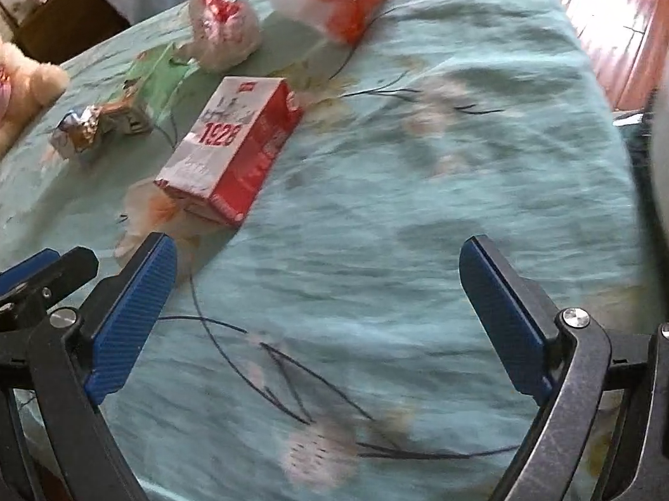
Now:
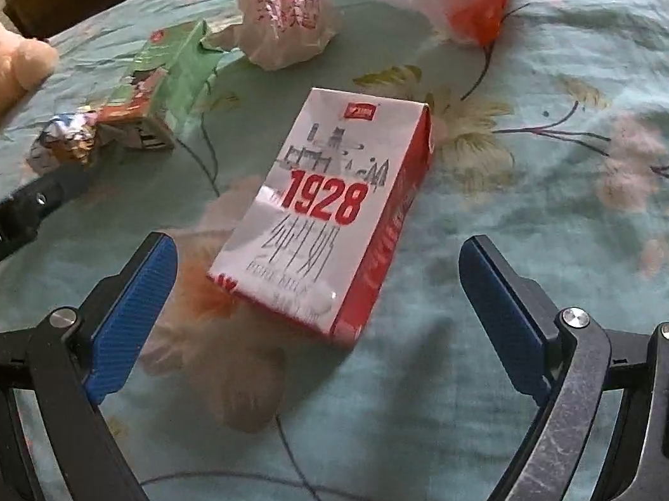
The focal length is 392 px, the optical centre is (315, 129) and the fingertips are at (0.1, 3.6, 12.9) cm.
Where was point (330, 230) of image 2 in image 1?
[218, 150]
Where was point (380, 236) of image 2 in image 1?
[252, 156]
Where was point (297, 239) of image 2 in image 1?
[202, 157]
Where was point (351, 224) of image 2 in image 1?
[228, 145]
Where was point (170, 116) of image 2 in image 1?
[150, 108]
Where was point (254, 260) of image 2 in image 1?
[179, 169]
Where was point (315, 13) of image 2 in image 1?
[240, 32]
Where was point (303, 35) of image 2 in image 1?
[232, 47]
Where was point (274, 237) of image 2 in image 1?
[192, 157]
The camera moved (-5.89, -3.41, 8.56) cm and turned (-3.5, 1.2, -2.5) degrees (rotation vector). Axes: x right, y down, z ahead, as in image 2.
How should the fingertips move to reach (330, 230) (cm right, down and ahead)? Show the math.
Match in image 1: (218, 150)
Lens distortion: small
Corrected for the turn = (218, 150) rotated by (3.5, -1.2, 2.5) degrees = (209, 122)
Disparity in x = 209 - 330 = -121 px
Pixels from centre = 209 - 315 = -106 px
Depth = (focal length · move right - pixels from centre · move ahead) / disparity = (392 · (-5.89) - (-106) · 8.56) / (-121) = (-2308.88 - (-907.36)) / (-121) = -1401.52 / (-121) = 11.6 cm
Right of the camera = (x - centre x) · depth / focal length = (330 - 315) · 11.6 / 392 = 0.4 cm
Down from the camera = (y - centre y) · depth / focal length = (230 - 129) · 11.6 / 392 = 3.0 cm
From the fingertips = (right, down, depth) - fingertips = (0.4, 3.0, 11.6) - (0.1, 3.6, 12.9) = (0.3, -0.6, -1.3) cm
Between the fingers? yes
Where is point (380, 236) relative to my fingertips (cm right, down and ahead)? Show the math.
Match in image 1: (252, 156)
Lens distortion: small
Corrected for the turn = (252, 156) rotated by (3.5, -1.2, 2.5) degrees = (243, 129)
Disparity in x = 243 - 380 = -137 px
Pixels from centre = 243 - 315 = -72 px
Depth = (focal length · move right - pixels from centre · move ahead) / disparity = (392 · (-5.89) - (-72) · 8.56) / (-137) = (-2308.88 - (-616.32)) / (-137) = -1692.56 / (-137) = 12.4 cm
Right of the camera ≈ 2.1 cm
Down from the camera ≈ 3.5 cm
From the fingertips = (right, down, depth) - fingertips = (2.1, 3.5, 12.4) - (0.1, 3.6, 12.9) = (2.0, -0.1, -0.5) cm
Between the fingers? maybe
